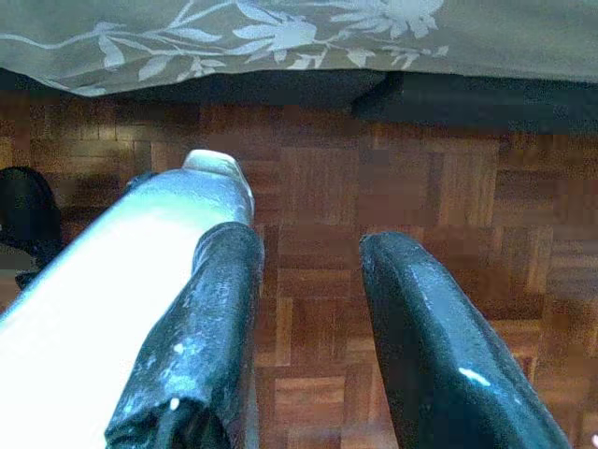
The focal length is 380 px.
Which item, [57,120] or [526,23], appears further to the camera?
[57,120]

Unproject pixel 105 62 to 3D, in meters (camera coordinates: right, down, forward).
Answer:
(-0.134, -0.110, 0.260)

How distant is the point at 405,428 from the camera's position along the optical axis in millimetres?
69

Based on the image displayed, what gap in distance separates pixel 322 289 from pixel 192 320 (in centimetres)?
63.5

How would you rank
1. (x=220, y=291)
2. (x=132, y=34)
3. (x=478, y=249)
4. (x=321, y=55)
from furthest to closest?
(x=478, y=249)
(x=321, y=55)
(x=132, y=34)
(x=220, y=291)

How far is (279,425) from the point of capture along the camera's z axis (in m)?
0.727

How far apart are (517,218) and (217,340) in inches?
31.02

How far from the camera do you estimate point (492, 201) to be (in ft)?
2.286

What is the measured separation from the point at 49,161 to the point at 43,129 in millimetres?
49

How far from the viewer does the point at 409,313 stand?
0.065 m

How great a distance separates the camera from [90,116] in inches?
22.75

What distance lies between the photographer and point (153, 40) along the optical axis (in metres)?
0.250

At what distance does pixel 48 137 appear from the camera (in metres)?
0.581

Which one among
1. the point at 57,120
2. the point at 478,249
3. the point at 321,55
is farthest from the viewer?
the point at 478,249

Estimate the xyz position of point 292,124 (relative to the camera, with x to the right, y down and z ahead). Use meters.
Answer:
(-0.006, -0.155, 0.616)

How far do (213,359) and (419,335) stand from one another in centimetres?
3.3

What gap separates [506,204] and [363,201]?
28.5 centimetres

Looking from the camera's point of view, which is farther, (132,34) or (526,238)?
(526,238)

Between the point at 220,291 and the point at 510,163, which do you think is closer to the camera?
the point at 220,291

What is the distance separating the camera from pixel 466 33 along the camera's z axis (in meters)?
0.270

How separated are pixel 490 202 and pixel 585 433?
1.885 feet

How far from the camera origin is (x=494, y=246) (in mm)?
719

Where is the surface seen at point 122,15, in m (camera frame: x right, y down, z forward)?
(-0.103, -0.120, 0.219)
